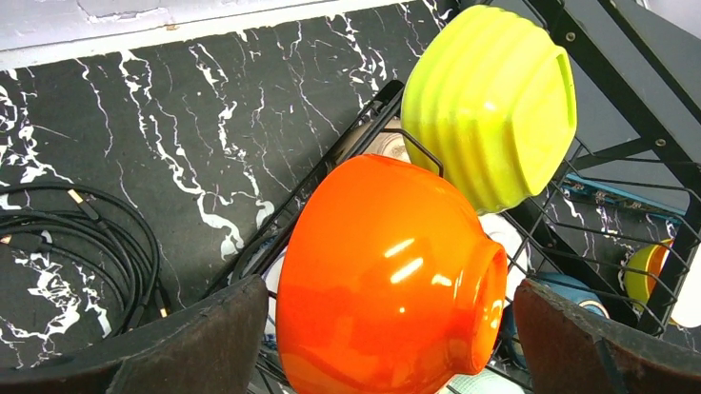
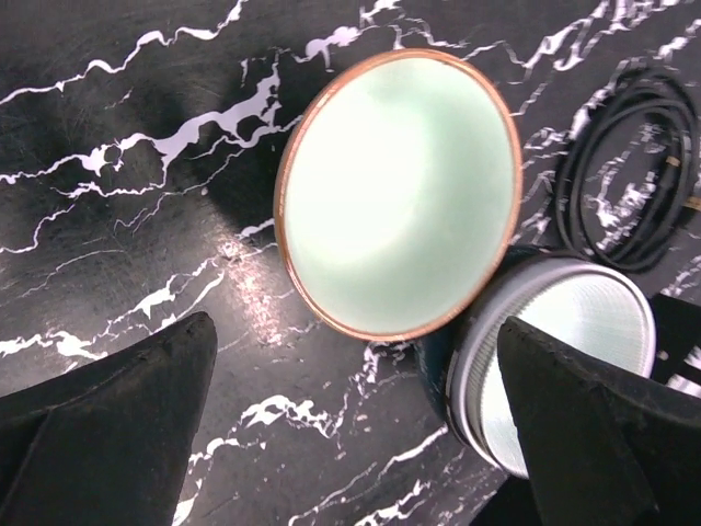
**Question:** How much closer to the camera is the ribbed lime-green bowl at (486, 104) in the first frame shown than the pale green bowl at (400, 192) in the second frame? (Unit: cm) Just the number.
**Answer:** 6

